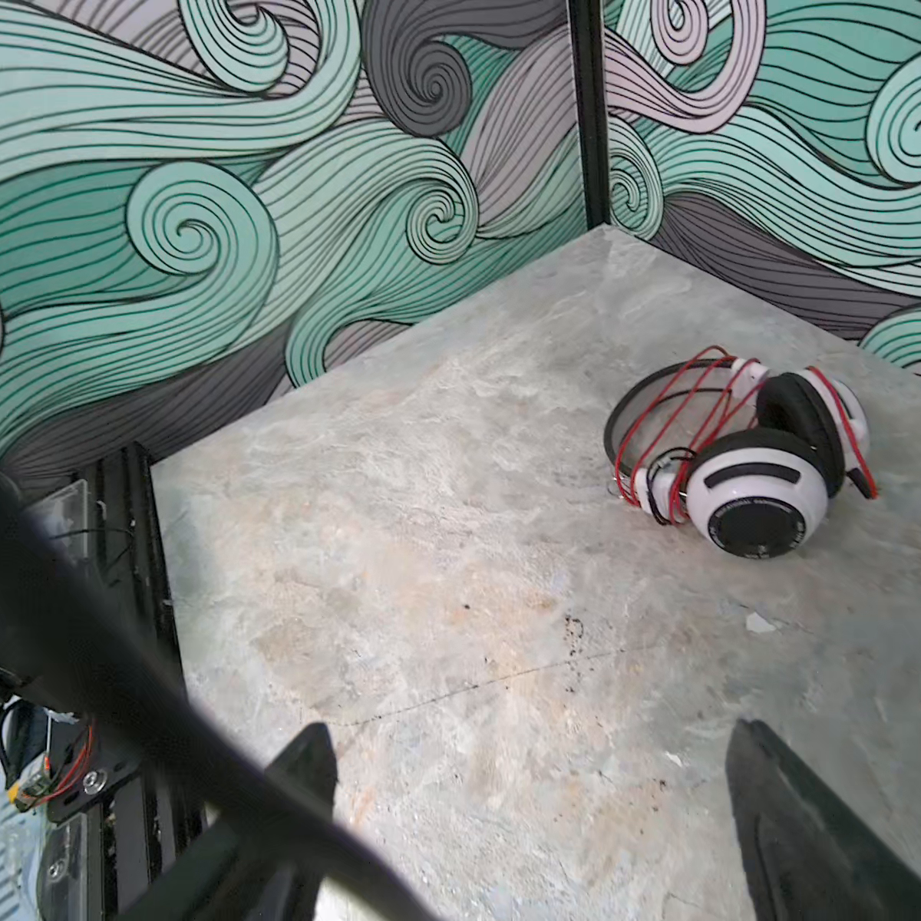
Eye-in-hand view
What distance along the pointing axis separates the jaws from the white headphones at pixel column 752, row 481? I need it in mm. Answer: Roughly 254mm ahead of the tips.
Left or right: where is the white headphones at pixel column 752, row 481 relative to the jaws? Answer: Right, no doubt.
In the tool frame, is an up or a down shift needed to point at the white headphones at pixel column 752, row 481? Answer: Move down.
